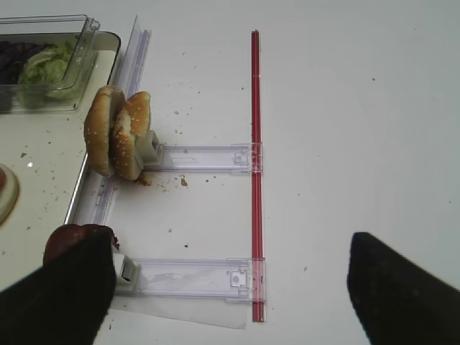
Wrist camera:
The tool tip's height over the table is 21.6 cm.
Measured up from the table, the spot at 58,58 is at 2.3 cm.
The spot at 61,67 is 2.4 cm above the table.
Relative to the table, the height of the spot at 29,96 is 2.2 cm.
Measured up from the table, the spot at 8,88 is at 3.3 cm.
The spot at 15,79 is 2.2 cm above the table.
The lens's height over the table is 33.3 cm.
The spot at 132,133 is 7.9 cm above the table.
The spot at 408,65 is 0.0 cm above the table.
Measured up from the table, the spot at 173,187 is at 0.0 cm.
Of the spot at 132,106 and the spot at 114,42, the spot at 114,42 is lower.
